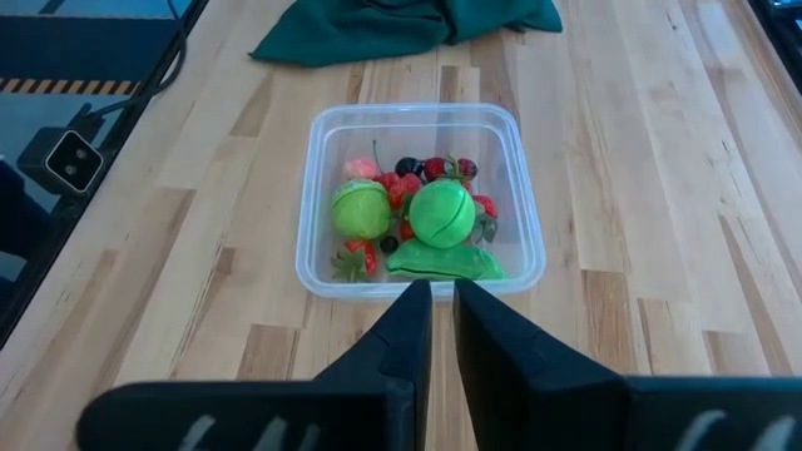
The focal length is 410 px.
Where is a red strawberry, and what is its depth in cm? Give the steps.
Position in the image: (355, 262)
Edge pixels: (332, 260), (375, 260)
Size in the image = 375 − 332 = 43 px
Actual size ≈ 3.7 cm
Distance from the camera = focal length × actual size ÷ size in the image = 410 × 3.7 ÷ 43 = 35.3 cm
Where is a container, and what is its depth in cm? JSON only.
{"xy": [421, 130], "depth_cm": 41.7}
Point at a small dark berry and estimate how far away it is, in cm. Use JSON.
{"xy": [389, 244], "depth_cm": 33.9}
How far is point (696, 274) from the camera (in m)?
0.341
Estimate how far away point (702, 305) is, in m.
0.328
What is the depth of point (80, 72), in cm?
46.1
